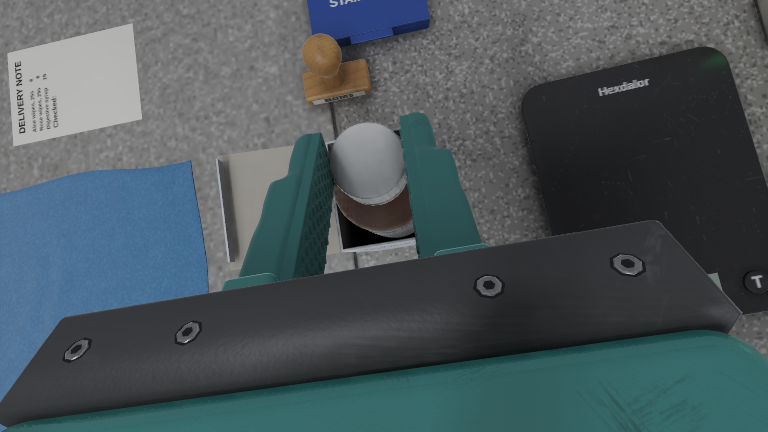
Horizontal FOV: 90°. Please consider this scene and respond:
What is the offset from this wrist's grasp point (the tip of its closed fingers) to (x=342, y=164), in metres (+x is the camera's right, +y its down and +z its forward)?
(-0.009, 0.008, -0.003)

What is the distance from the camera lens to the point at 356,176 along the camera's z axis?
14.6 centimetres

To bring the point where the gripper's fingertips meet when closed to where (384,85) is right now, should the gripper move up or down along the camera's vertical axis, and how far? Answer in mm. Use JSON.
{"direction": "up", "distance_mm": 97}

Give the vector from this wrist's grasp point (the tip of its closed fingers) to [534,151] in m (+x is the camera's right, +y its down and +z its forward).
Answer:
(0.136, -0.028, 0.179)

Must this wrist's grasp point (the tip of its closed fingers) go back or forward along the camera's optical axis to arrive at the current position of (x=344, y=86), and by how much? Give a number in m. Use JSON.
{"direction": "forward", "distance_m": 0.204}

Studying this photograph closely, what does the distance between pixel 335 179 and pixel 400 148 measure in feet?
0.089

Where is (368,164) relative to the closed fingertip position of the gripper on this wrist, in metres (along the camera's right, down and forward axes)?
(0.001, 0.008, -0.004)

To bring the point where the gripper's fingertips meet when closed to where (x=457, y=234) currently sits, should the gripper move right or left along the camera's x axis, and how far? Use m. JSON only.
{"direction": "right", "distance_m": 0.024}

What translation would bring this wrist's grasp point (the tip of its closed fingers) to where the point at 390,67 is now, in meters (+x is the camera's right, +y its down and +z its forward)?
(0.013, -0.115, 0.219)

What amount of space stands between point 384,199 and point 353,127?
31mm

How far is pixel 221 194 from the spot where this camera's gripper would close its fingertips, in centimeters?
9.2

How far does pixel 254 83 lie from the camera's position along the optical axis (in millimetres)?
383

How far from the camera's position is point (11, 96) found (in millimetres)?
413

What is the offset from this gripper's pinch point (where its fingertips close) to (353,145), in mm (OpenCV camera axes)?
(-4, 0, -3)

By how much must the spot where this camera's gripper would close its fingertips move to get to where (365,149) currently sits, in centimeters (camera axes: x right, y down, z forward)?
(0.0, 0.2, -0.4)

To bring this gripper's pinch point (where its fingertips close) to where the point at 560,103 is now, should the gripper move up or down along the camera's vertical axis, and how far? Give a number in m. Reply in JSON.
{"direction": "up", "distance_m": 0.069}

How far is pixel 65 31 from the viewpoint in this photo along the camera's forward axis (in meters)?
0.413

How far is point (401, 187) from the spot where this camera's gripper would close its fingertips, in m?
0.023

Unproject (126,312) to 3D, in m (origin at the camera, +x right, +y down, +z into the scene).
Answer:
(-0.048, 0.018, 0.072)

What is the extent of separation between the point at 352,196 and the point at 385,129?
0.093 feet
